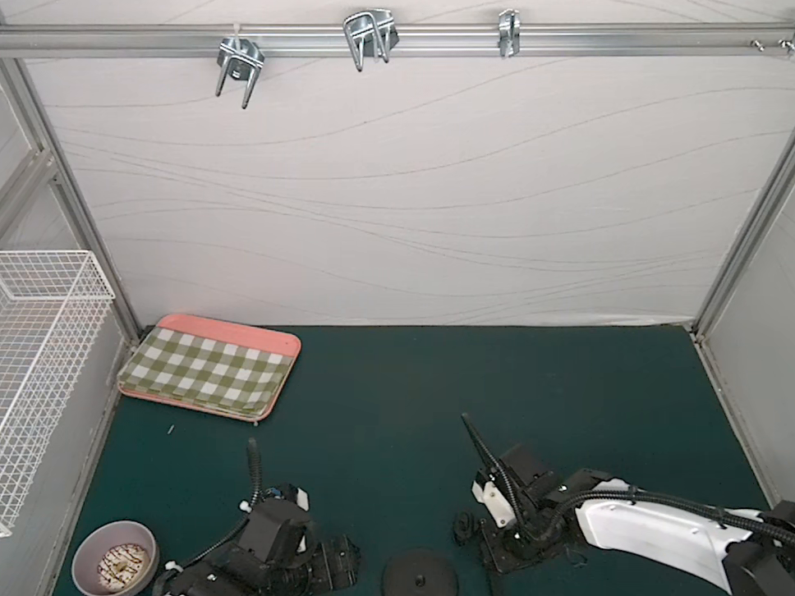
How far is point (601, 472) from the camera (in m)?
0.678
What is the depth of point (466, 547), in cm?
93.2
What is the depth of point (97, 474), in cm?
102.0
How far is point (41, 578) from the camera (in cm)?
95.5
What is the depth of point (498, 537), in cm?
81.6
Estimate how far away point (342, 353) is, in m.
1.206
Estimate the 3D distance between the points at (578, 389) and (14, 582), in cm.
98.6
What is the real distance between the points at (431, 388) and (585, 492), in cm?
51.2
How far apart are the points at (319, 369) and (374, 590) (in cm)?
45.8
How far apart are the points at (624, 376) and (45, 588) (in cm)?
109.1
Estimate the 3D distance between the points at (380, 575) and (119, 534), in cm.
39.1
